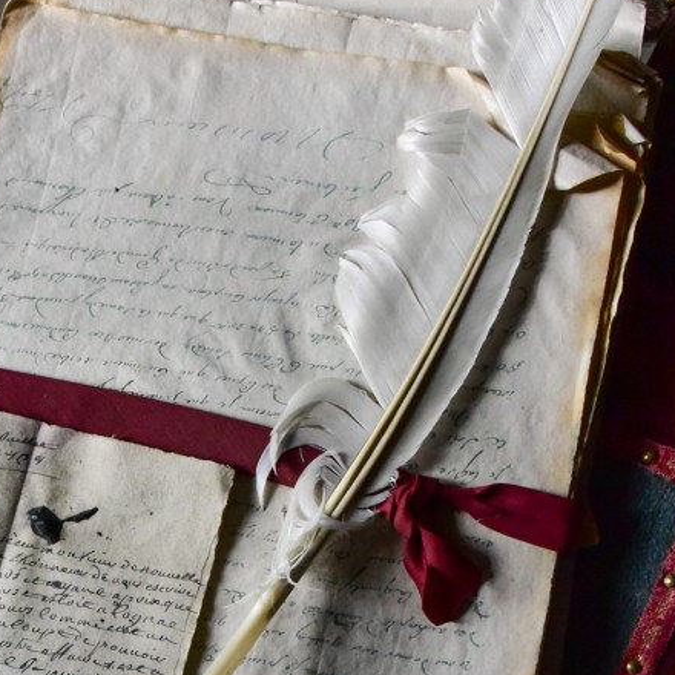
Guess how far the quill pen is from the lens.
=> Roughly 40.8cm.
